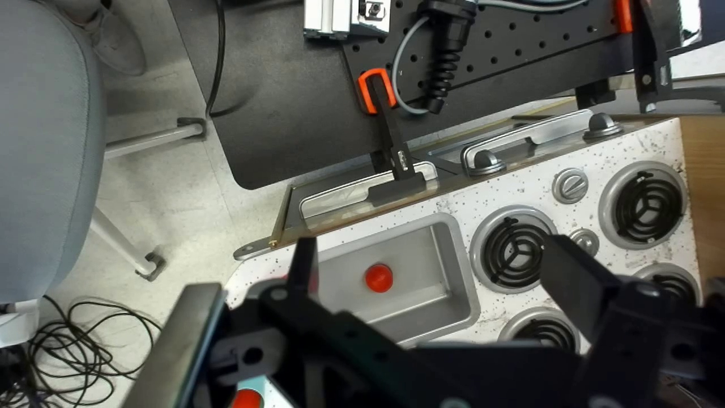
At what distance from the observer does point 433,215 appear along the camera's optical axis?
0.58m

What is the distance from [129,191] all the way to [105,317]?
0.37 metres

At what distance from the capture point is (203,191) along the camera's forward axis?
1125 millimetres

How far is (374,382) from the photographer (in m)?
0.08

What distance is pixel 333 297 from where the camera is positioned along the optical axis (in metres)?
0.67

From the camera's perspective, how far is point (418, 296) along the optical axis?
2.226 ft

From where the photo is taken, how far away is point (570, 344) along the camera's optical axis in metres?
0.63

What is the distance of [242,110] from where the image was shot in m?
0.41

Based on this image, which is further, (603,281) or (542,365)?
(603,281)

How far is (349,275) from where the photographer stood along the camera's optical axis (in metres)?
0.66

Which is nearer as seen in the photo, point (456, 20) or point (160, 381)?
point (160, 381)

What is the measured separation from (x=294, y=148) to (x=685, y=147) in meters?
0.55

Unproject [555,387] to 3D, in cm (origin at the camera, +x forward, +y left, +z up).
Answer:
(8.3, -3.9, -3.7)

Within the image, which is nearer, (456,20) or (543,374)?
(543,374)

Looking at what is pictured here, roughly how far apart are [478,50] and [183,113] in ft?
2.79

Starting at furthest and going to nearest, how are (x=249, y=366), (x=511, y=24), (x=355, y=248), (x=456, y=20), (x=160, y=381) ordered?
(x=355, y=248), (x=511, y=24), (x=456, y=20), (x=249, y=366), (x=160, y=381)

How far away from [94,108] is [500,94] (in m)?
0.58

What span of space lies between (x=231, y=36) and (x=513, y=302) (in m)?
0.51

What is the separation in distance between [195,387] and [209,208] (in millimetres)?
1123

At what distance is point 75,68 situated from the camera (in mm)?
594

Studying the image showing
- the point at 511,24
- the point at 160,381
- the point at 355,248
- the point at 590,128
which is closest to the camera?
the point at 160,381

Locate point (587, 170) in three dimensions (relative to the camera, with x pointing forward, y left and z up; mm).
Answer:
(588, -320, 48)

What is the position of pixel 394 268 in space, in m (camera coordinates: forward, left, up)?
(0.665, -0.052, -0.103)
